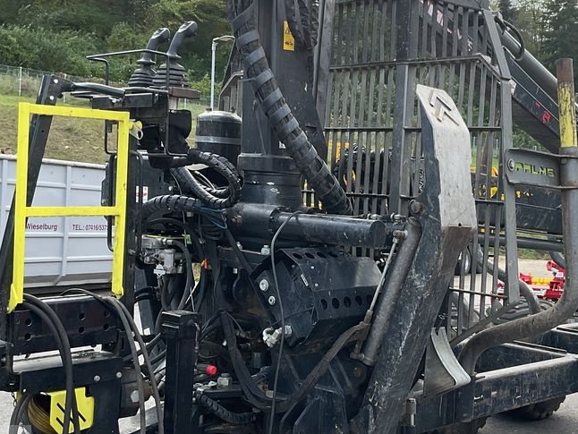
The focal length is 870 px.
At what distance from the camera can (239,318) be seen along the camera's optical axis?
13.7ft

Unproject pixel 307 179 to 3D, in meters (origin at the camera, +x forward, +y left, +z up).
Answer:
(4.16, -0.09, 0.18)

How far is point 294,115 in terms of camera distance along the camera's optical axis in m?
4.39

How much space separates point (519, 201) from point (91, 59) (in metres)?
2.50

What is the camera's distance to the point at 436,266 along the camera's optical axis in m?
3.41

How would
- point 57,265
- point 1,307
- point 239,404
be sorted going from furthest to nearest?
point 57,265
point 239,404
point 1,307

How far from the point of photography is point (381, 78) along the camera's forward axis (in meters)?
4.76

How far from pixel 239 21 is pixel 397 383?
185cm

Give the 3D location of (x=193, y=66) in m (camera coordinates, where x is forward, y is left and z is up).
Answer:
(47.29, 5.11, 8.13)

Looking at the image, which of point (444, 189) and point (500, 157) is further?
point (500, 157)

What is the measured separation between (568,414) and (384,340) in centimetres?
426

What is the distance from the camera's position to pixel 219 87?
19.1 ft

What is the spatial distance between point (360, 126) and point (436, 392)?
167 centimetres

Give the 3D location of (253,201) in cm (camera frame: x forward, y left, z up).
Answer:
(425, 17, 7)

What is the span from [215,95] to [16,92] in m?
30.9

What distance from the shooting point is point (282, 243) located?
157 inches

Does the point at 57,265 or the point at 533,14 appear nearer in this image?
the point at 57,265

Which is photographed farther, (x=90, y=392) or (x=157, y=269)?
(x=157, y=269)

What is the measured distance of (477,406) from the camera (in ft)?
14.0

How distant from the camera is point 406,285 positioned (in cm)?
353

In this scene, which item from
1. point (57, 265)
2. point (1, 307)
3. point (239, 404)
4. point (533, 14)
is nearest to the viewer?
point (1, 307)

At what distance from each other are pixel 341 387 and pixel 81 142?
22528 millimetres

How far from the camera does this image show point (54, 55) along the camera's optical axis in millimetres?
44835
